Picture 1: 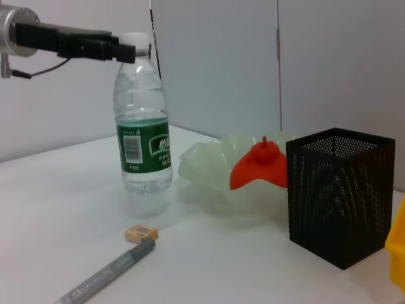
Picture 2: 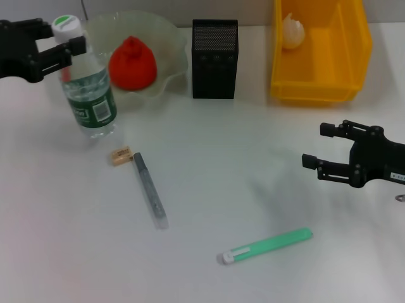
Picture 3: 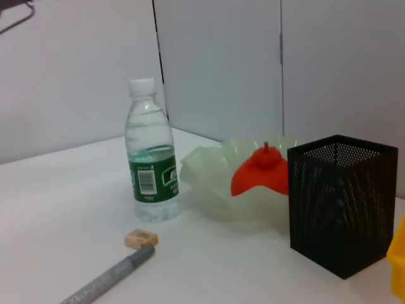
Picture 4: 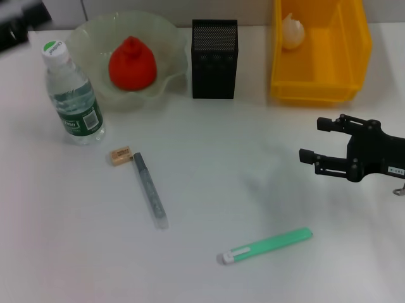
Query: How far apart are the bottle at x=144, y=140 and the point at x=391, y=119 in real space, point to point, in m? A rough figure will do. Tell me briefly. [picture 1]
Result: The point at x=391, y=119 lies at a distance from the bottle at x=144, y=140 of about 0.31 m.
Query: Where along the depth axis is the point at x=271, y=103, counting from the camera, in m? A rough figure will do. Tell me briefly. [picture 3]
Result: The z-distance from the camera to the point at x=271, y=103 is 0.66 m.
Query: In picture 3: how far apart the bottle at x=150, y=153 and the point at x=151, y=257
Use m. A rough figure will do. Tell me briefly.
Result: The real-world distance between the bottle at x=150, y=153 and the point at x=151, y=257 is approximately 0.12 m.
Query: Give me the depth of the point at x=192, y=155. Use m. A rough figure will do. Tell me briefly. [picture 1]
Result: Seen from the camera, the point at x=192, y=155 lies at a depth of 0.56 m.
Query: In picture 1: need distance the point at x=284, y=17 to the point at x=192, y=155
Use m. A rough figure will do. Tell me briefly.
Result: Going straight from the point at x=284, y=17 to the point at x=192, y=155 covers 0.25 m.
